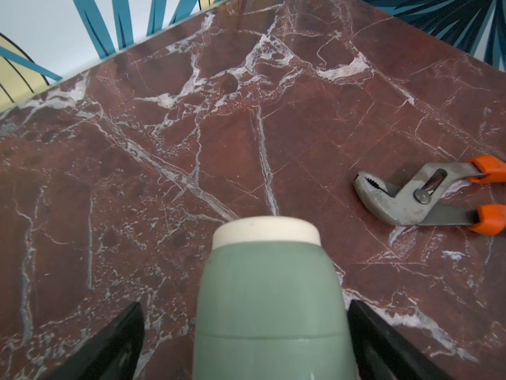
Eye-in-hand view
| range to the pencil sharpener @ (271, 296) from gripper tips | 3.4 centimeters. |
